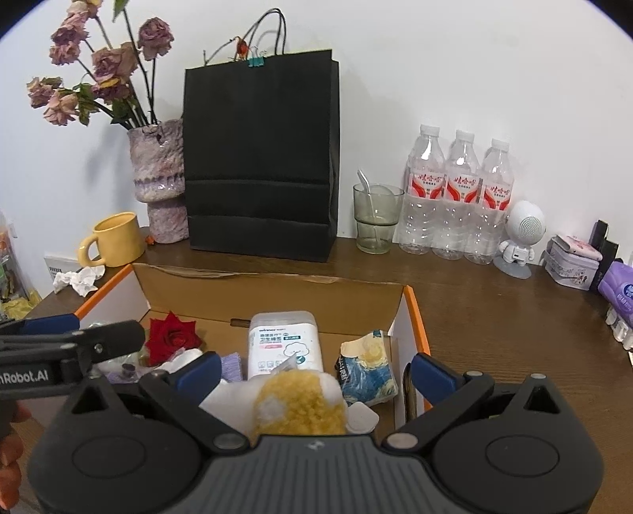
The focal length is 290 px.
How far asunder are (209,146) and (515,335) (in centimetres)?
52.6

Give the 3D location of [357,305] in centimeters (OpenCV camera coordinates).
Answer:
(4.0, 2.1, 30.1)

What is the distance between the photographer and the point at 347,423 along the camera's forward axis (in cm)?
16.6

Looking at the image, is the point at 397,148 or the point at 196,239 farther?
the point at 196,239

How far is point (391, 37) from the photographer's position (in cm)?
34.9

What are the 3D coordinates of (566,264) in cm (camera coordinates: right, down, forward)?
(46.7, -3.8, 40.6)

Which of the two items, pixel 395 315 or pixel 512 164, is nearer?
pixel 395 315

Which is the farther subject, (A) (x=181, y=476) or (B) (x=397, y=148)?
(B) (x=397, y=148)

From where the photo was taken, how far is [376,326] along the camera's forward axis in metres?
0.31

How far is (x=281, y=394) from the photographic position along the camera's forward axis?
0.17 metres

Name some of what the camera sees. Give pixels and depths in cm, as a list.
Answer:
- blue-yellow printed packet (366,369): 24.5 cm
- cotton-swab tub (283,342): 25.1 cm
- wooden desk (494,316): 35.4 cm
- straw (376,221): 46.7 cm

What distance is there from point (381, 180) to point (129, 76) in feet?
1.56

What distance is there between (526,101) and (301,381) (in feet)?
1.85

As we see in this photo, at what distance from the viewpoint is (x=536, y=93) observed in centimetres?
32.6

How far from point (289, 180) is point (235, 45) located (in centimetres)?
28.0

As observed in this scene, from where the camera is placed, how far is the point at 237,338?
31.6 cm

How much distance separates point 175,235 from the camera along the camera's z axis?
0.53 metres

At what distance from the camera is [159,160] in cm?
43.4
